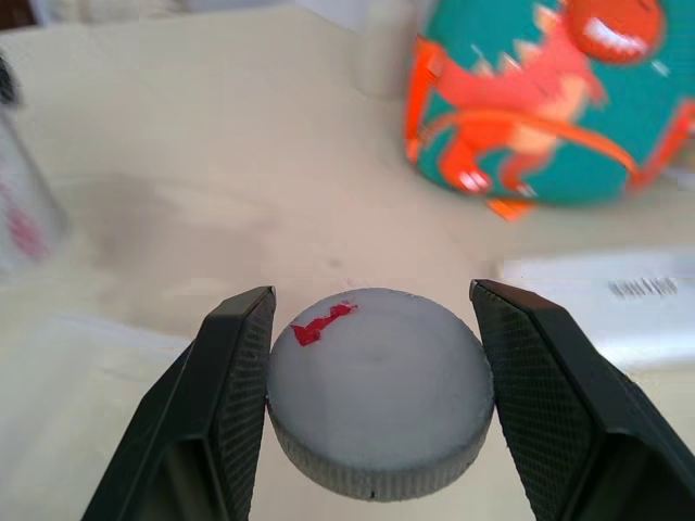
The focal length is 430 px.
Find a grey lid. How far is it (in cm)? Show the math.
Pixel: (376, 382)
Edges: (268, 386), (494, 403)
Size in pixels = sqrt((494 - 268)^2 + (403 - 386)^2) = 227 px
Real size: about 4.4 cm
Distance from the camera = focal length * real size / size in pixels = 430 * 4.4 / 227 = 8.3 cm
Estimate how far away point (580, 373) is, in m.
0.06
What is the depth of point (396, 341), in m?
0.09
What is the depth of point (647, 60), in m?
0.35
